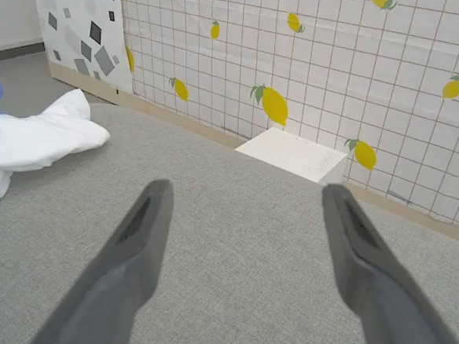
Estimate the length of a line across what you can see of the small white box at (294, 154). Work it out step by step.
Real size ≈ 24.5 cm
Edge pixels: (251, 139), (344, 172)
Size in the image = √((344 − 251)² + (172 − 139)²) = 99 px
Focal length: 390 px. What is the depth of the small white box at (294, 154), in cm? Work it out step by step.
Distance = focal length × real size ÷ size in the image = 390 × 24.5 ÷ 99 = 96.5 cm
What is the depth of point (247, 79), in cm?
105.4
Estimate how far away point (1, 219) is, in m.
0.347
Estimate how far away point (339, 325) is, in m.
0.263
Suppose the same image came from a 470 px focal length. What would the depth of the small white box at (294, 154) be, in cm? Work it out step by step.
Distance = focal length × real size ÷ size in the image = 470 × 24.5 ÷ 99 = 116.3 cm
